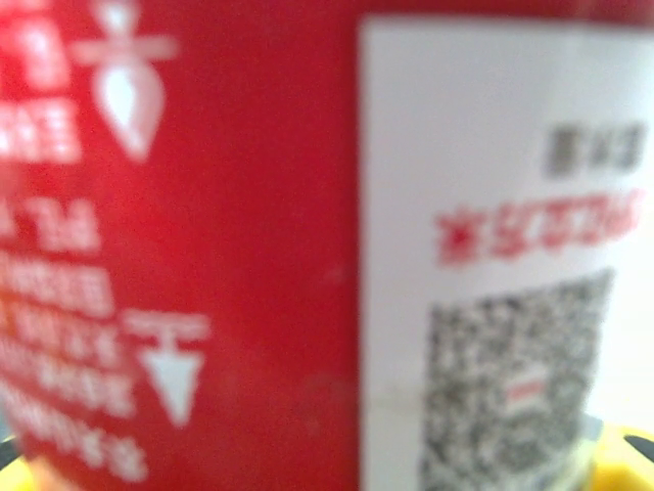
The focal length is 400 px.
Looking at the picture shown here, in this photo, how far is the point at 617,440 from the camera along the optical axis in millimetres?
64

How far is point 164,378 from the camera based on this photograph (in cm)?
4.9
